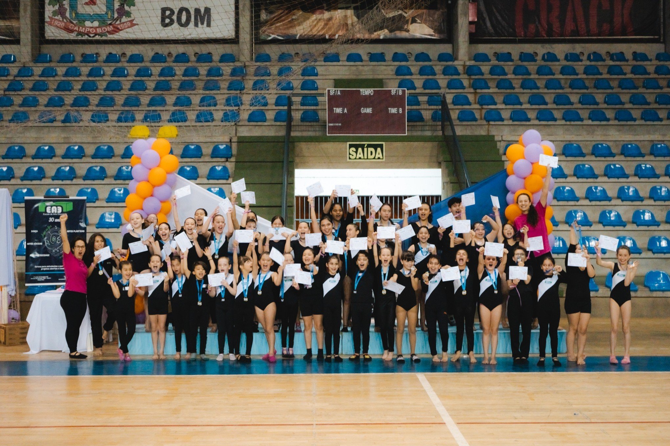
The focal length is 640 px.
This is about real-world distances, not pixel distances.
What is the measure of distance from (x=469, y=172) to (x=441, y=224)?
5562 mm

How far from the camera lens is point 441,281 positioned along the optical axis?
297 inches

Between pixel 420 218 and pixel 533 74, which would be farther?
pixel 533 74

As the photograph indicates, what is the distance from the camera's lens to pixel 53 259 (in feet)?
29.9

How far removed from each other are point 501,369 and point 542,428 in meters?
2.12

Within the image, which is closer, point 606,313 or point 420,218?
point 420,218

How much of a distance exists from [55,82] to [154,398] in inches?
490

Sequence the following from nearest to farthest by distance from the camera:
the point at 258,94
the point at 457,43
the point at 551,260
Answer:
1. the point at 551,260
2. the point at 258,94
3. the point at 457,43

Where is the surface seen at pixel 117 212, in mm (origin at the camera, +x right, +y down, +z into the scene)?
(-4273, -213, 12492)

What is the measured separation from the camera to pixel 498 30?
57.4 ft

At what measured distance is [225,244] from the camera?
8125 millimetres

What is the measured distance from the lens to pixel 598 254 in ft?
24.4

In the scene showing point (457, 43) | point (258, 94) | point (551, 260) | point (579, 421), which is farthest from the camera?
point (457, 43)

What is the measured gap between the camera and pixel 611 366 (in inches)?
284

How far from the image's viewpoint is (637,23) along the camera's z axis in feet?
57.1

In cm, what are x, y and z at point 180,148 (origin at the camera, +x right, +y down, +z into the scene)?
(-341, -165, 1405)

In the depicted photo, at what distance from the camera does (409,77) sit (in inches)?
624

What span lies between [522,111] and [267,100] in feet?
19.8

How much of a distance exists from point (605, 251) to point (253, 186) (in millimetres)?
6894

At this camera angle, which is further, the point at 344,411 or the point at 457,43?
the point at 457,43

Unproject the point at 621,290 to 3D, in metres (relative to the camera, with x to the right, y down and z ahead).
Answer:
(3.35, 0.79, 7.41)

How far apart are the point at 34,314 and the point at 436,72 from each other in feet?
38.0

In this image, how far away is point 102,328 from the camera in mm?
8891
